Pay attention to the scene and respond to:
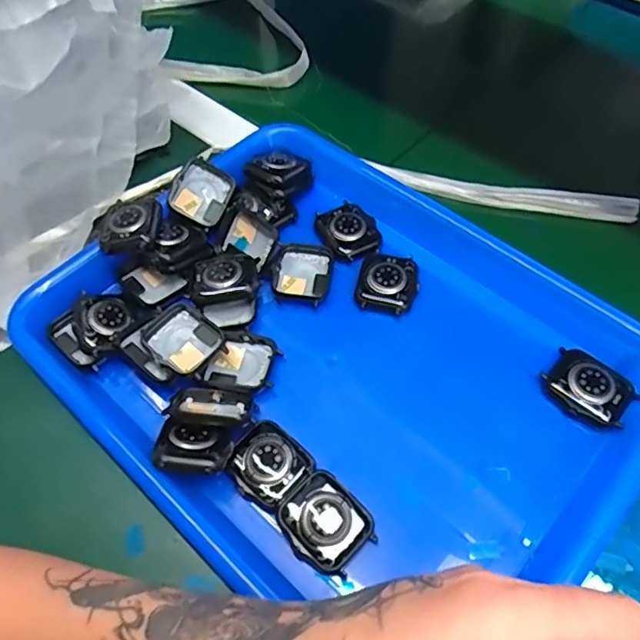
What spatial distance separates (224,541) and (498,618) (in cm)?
17.1

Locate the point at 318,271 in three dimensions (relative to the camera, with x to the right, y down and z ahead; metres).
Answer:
(-0.001, -0.032, 0.371)

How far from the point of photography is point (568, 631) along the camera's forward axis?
0.519 feet

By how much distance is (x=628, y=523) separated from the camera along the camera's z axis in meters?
0.288

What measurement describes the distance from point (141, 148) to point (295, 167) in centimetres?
12.1

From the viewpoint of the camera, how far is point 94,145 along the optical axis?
0.381m

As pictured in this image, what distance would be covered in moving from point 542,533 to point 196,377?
0.202 m

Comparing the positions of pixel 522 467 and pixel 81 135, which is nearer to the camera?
pixel 522 467

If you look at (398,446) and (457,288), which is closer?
(398,446)

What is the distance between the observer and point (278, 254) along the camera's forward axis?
37.4cm

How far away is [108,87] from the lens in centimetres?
37.2

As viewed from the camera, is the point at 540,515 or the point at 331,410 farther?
the point at 331,410

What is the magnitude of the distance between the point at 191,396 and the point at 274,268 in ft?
0.331

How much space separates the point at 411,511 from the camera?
0.962 feet

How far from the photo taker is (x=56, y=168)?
37.9 centimetres

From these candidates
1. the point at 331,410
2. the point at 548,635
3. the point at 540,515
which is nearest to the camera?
the point at 548,635

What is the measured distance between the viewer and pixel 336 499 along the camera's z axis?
283mm

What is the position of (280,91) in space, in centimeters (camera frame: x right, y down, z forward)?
(-3.6, -20.6, 50.7)

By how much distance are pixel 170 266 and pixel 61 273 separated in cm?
6.9

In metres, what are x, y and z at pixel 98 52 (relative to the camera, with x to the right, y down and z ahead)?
(-0.135, -0.163, 0.342)

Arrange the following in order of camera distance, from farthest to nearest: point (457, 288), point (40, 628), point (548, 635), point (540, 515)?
point (457, 288)
point (540, 515)
point (40, 628)
point (548, 635)

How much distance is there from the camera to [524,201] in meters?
0.411

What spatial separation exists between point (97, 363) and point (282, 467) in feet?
0.432
